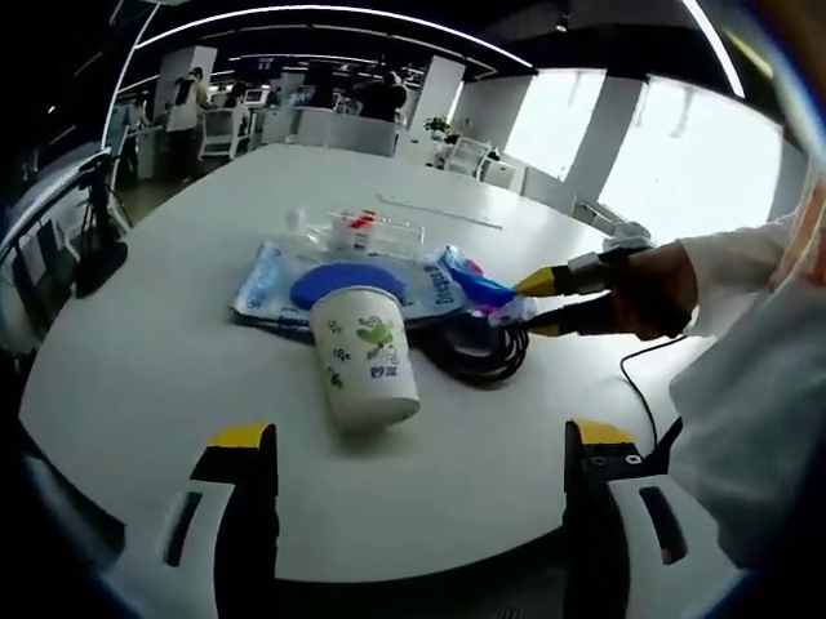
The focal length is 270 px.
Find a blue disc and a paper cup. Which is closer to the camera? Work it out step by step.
Blue disc: pixel (328, 277), depth ≈ 26.2 cm
Paper cup: pixel (356, 323), depth ≈ 16.4 cm
Depths: 16.4 < 26.2
Closer: paper cup
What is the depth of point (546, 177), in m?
1.42
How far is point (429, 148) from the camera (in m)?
2.94
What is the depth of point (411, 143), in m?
2.81
